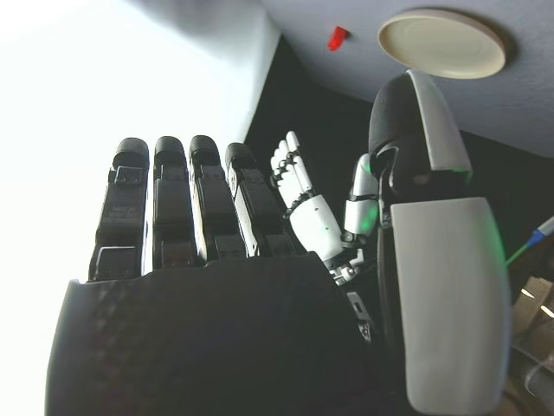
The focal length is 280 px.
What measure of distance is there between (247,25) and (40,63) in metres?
0.292

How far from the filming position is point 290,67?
599 millimetres

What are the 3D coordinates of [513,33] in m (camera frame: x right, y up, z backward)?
(0.239, 0.193, -0.260)

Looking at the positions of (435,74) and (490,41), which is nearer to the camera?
(490,41)

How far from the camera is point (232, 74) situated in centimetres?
45.2

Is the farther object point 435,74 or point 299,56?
point 299,56

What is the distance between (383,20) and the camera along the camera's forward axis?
1.081 feet

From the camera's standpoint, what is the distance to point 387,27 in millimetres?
328

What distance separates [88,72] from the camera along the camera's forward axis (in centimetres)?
29.3

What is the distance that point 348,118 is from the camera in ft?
2.421

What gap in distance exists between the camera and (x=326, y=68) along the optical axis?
58.8 centimetres

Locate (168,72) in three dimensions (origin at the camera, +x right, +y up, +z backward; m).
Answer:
(-0.149, 0.204, -0.364)

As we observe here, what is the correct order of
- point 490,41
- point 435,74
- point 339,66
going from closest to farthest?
point 490,41
point 435,74
point 339,66

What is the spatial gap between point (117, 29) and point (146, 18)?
38 mm

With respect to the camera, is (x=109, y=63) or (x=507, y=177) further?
(x=507, y=177)

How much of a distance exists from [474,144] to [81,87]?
76.8 cm

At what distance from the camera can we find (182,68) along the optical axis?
14.83 inches

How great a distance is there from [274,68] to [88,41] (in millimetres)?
362

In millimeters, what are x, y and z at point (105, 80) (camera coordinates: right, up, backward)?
(-202, 167, -310)

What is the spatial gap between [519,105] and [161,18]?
1.724 feet

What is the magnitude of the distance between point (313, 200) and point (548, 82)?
32.5 centimetres

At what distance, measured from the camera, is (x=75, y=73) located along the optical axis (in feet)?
0.931

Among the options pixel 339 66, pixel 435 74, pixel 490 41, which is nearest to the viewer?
pixel 490 41
